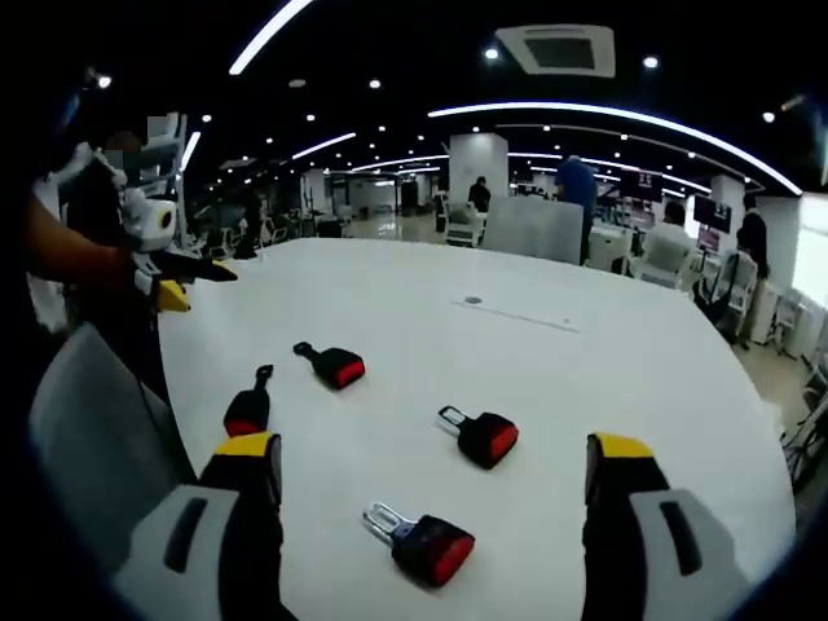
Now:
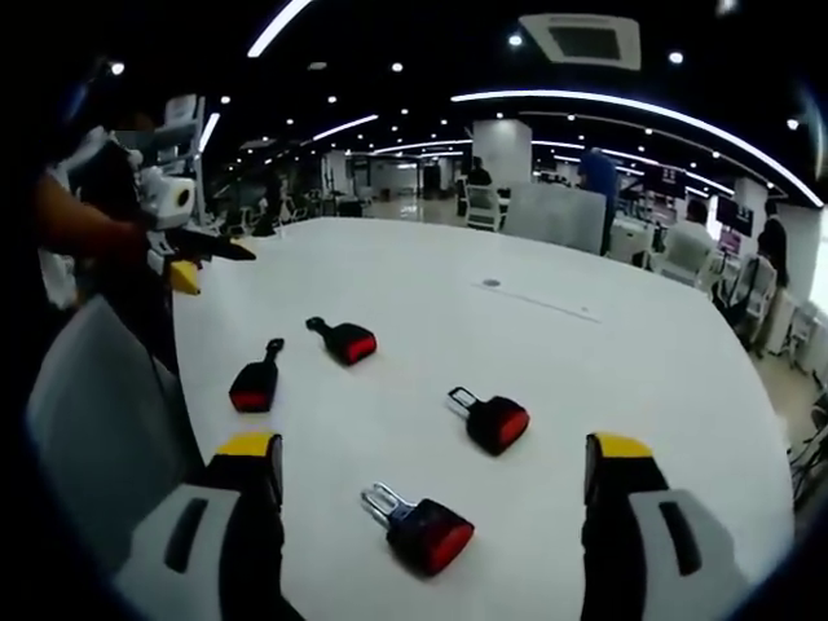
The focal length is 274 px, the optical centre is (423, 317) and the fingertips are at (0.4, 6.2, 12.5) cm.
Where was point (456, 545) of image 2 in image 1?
[457, 557]
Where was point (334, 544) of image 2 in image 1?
[340, 563]
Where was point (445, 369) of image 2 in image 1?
[432, 388]
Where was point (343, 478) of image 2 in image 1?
[342, 498]
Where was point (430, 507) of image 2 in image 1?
[431, 523]
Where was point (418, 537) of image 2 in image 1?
[421, 553]
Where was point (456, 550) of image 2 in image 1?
[458, 562]
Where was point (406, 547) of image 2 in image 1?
[410, 563]
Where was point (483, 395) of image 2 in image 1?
[472, 412]
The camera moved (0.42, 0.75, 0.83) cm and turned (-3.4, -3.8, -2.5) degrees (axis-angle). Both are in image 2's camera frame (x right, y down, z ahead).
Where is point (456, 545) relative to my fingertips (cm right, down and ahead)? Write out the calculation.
Match in image 1: (457, 557)
Lens distortion: too large to triangulate
Depth by eye ≈ 13.6 cm
Right of the camera ≈ 2.2 cm
Down from the camera ≈ 15.3 cm
From the fingertips = (right, down, depth) − fingertips = (2.2, 15.3, 13.6) − (0.4, 6.2, 12.5) = (1.8, 9.1, 1.1) cm
Would the fingertips close on that exact spot? no
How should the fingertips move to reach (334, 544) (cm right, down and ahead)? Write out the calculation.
Match in image 1: (340, 563)
Lens distortion: too large to triangulate
Depth by eye ≈ 14.7 cm
Right of the camera ≈ -6.8 cm
Down from the camera ≈ 17.3 cm
From the fingertips = (right, down, depth) − fingertips = (-6.8, 17.3, 14.7) − (0.4, 6.2, 12.5) = (-7.2, 11.1, 2.2) cm
Would the fingertips close on that exact spot? no
